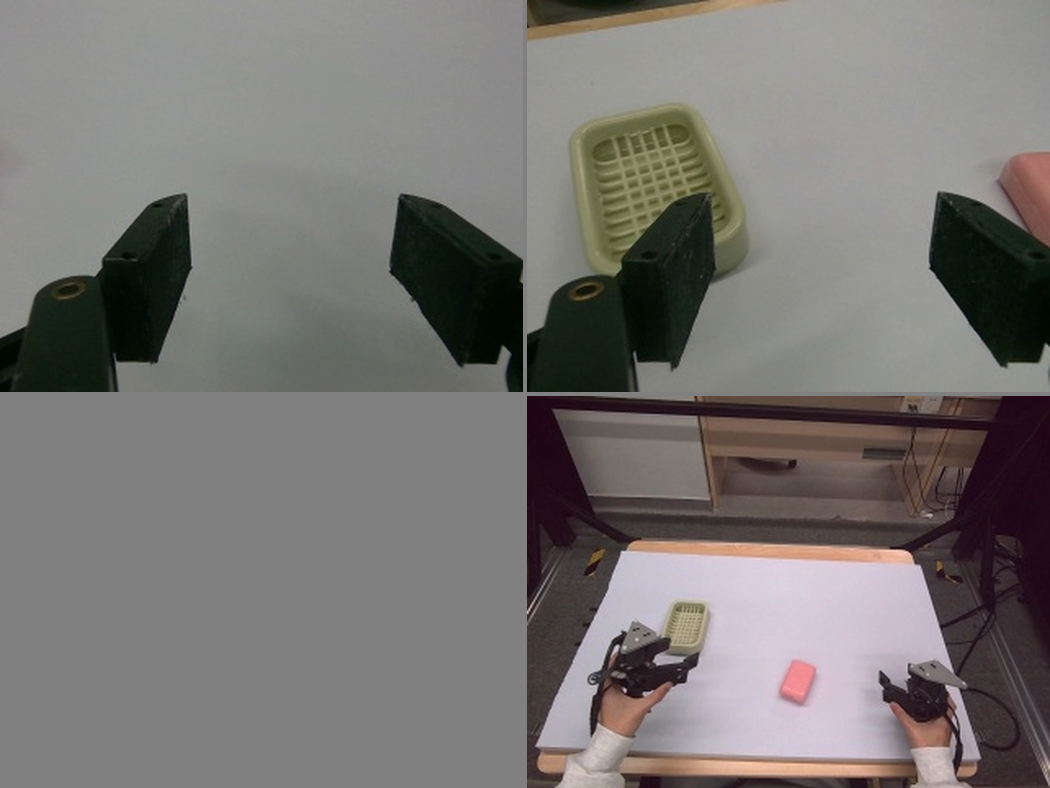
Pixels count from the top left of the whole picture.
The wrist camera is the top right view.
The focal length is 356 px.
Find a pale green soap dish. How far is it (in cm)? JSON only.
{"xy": [654, 185], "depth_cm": 22.3}
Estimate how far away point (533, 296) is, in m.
0.193
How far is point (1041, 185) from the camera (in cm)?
23.3
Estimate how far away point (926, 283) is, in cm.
21.4
